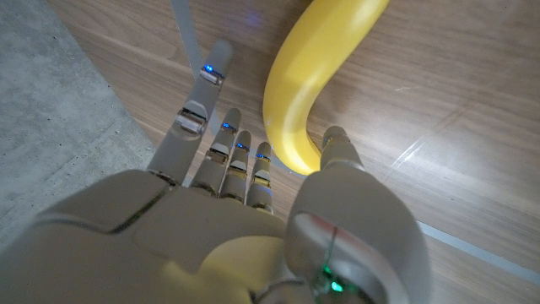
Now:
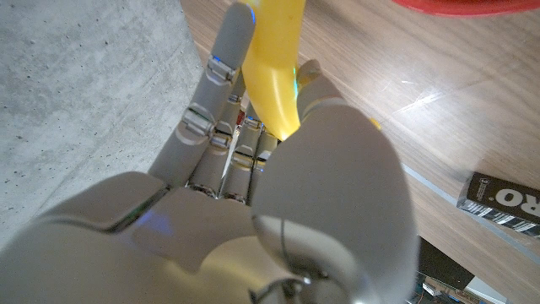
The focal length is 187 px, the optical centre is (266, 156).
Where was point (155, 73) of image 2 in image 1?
[70, 159]
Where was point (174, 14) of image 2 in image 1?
[96, 89]
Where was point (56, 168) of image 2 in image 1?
out of view
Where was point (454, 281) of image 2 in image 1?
out of view
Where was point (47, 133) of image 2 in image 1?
out of view
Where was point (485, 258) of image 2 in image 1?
out of view
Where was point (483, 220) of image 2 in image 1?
out of view
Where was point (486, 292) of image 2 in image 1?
out of view
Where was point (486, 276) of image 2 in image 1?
out of view
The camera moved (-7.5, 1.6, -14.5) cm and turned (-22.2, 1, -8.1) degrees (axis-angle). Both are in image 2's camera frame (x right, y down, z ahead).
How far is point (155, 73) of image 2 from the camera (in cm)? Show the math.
In image 1: (70, 159)
Lens distortion: small, but non-square pixels can throw off triangulation
Depth by eye ≈ 42.8 cm
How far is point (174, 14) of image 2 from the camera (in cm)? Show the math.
In image 1: (96, 89)
Lens distortion: small, but non-square pixels can throw off triangulation
Depth by eye ≈ 38.3 cm
